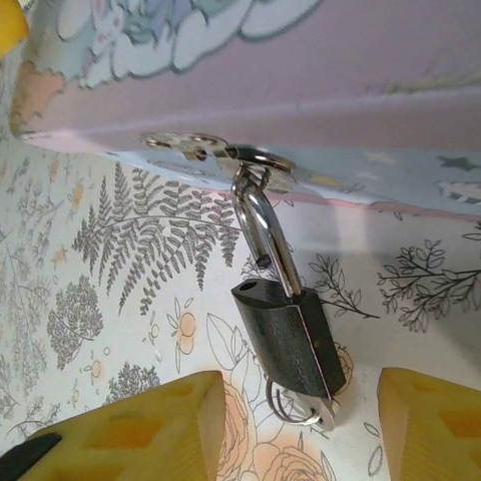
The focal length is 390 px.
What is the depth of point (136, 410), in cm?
7.3
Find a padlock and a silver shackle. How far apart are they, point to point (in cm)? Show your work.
Padlock: at (282, 313), depth ≈ 10.2 cm
Silver shackle: at (256, 212), depth ≈ 9.5 cm
Gap in the image plane ≈ 2.6 cm
Depth gap = 10.2 − 9.5 = 0.7 cm
Distance = √(gap in the image plane² + depth gap²) = √(2.6² + 0.7²) = 2.7 cm
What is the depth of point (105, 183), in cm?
24.1
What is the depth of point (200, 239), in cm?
17.2
